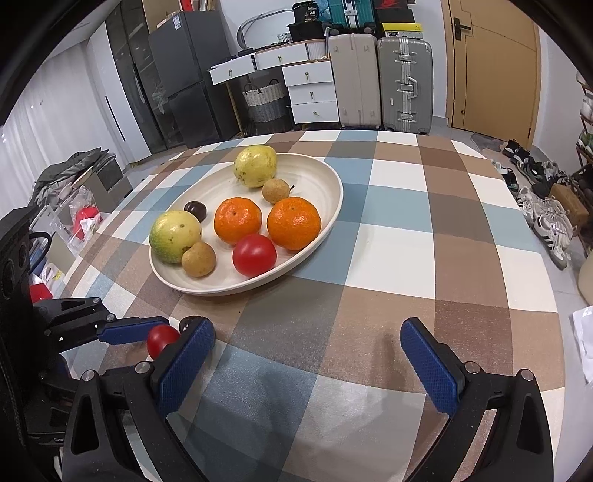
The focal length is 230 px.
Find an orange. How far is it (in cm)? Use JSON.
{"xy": [293, 220], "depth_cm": 17.4}
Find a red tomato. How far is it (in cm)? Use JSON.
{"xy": [254, 253], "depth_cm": 16.7}
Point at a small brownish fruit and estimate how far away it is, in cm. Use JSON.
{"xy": [274, 190], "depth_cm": 23.0}
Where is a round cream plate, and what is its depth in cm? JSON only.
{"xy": [314, 180], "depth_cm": 25.5}
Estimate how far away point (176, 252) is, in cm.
18.4
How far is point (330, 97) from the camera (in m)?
1.416
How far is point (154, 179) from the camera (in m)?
0.429
